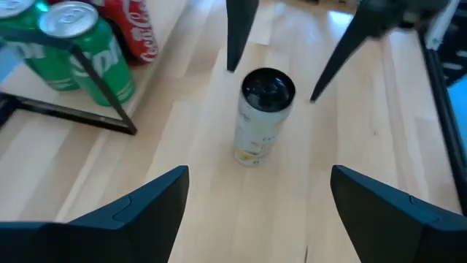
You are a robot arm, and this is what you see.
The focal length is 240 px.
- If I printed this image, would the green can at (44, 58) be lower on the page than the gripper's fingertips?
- no
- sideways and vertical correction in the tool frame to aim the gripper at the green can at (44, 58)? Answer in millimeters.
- 241 millimeters left, then 44 millimeters up
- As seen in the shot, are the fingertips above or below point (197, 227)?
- above
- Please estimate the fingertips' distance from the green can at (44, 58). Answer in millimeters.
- 314 millimeters
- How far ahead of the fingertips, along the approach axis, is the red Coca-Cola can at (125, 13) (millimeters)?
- 222 millimeters
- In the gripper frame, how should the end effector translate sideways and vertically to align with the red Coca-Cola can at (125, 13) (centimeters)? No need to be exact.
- 15 centimeters left, then 10 centimeters up
